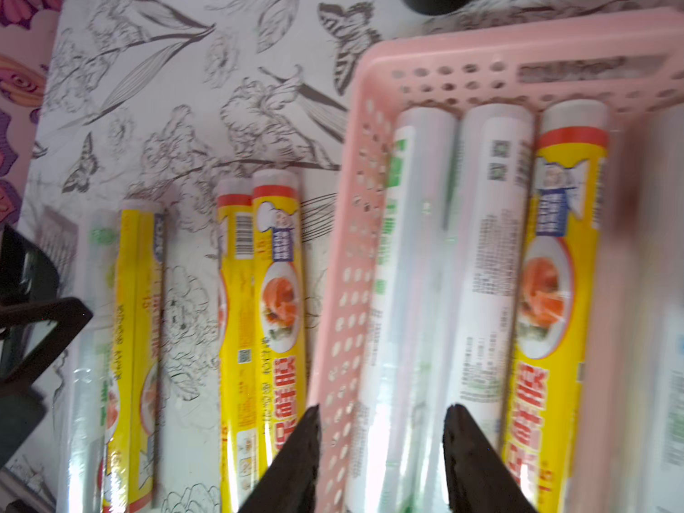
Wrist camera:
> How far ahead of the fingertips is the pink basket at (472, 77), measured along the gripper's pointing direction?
Approximately 5.8 in.
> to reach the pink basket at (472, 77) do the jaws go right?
Yes.
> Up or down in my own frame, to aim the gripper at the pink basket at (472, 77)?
Up.
